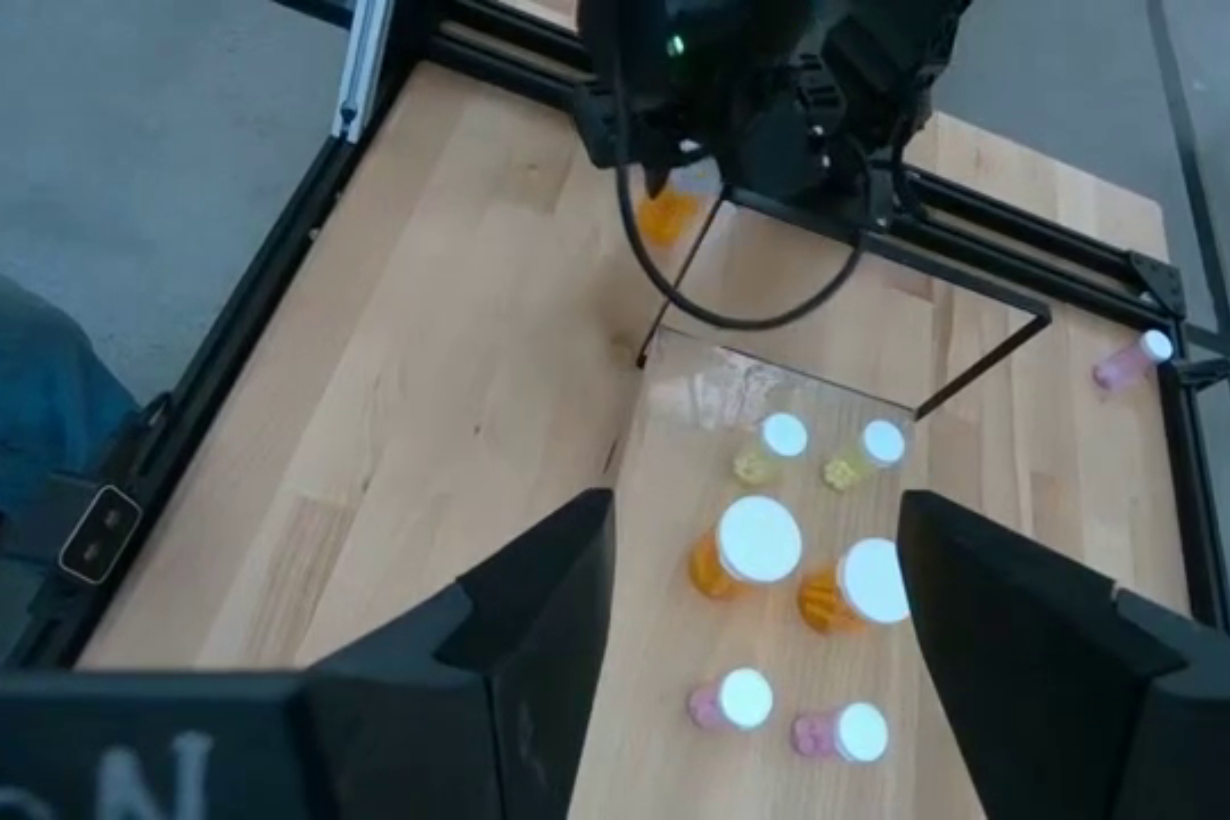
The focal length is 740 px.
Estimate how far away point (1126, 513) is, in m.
0.606
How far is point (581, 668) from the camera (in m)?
0.087
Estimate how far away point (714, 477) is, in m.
0.463
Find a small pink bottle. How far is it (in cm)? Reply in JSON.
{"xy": [1135, 361], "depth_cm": 63.2}
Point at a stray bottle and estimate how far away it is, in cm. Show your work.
Pixel: (745, 550)
Edge pixels: (724, 512), (760, 583)
Size in pixels = √((760 - 724)² + (583 - 512)²) = 80 px
True size ≈ 4.0 cm
Distance = focal length × true size / size in pixels = 740 × 4.0 / 80 = 37.0 cm
